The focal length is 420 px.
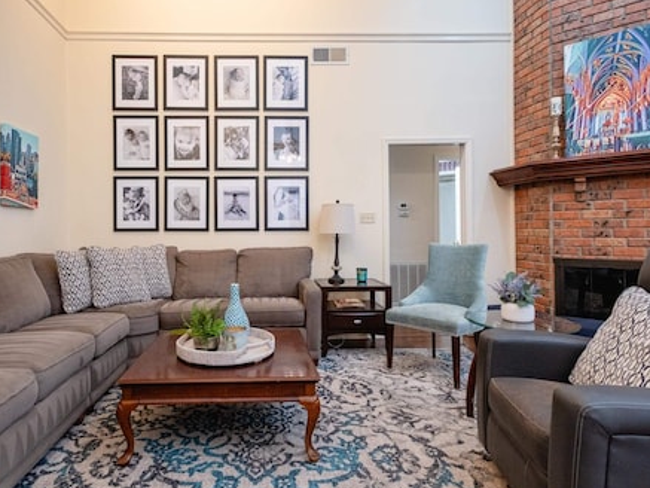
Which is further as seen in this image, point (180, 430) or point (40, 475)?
point (180, 430)

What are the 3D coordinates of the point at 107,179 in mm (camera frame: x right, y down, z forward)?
(-2167, -647, 3983)

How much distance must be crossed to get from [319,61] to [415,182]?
7.25 feet

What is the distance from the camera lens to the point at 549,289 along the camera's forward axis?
4124 millimetres

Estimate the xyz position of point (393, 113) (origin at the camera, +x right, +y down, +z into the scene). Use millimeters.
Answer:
(680, -1338, 4363)

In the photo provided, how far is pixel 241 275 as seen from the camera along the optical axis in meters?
3.81

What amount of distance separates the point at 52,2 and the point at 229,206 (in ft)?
8.04

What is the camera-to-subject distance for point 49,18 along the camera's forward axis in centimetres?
352

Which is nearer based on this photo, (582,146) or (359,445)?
(359,445)

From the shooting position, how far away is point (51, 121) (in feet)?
11.8

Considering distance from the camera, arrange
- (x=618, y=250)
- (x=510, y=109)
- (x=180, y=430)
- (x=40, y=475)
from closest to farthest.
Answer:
(x=40, y=475)
(x=180, y=430)
(x=618, y=250)
(x=510, y=109)

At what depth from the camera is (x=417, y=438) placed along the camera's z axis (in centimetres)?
227

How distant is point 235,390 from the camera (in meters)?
1.94

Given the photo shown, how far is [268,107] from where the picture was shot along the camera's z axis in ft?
13.6

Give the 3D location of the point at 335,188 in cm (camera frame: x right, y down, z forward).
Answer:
(9, -57, 430)

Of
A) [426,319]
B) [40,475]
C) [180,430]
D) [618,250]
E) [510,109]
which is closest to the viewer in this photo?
[40,475]

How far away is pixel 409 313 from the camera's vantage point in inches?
125

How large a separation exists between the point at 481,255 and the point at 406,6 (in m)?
2.70

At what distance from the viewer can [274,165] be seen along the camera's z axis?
418cm

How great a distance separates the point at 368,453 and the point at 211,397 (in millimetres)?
805

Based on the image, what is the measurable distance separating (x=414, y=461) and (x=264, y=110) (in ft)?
10.9

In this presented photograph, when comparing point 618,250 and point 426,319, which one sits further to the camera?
point 618,250

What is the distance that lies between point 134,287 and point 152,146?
1.52 m
